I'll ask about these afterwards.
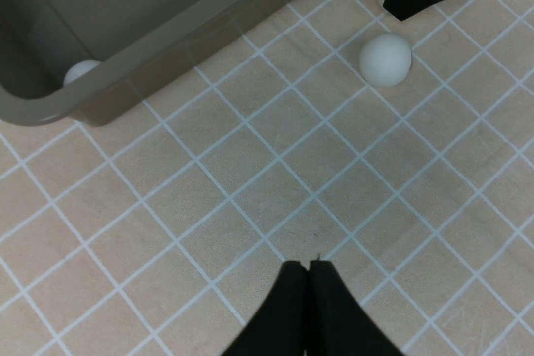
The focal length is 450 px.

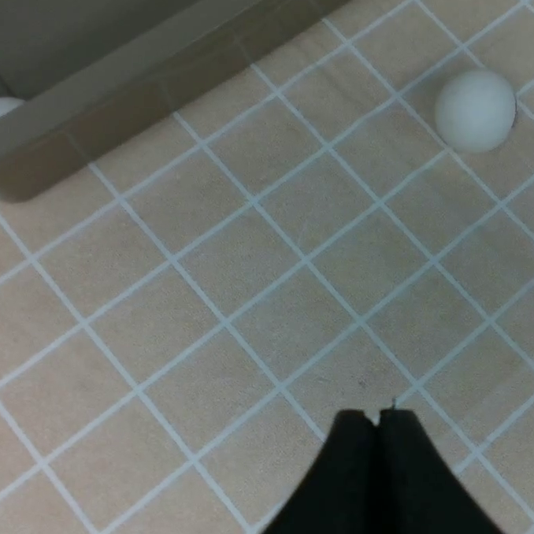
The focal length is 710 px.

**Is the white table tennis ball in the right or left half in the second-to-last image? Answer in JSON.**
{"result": "right"}

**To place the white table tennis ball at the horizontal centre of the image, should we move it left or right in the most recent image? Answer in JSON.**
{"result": "left"}

